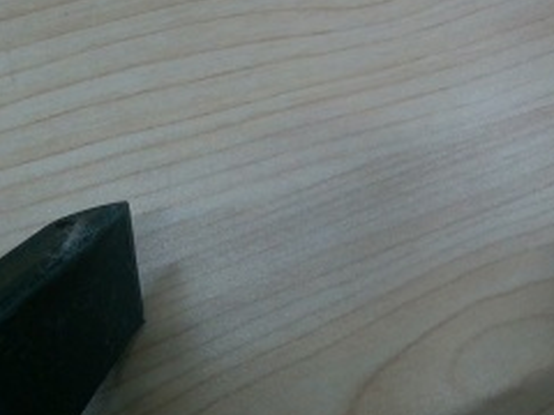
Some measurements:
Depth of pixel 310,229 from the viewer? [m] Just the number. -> 0.10
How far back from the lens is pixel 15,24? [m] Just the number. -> 0.14
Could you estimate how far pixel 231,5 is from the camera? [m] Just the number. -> 0.13
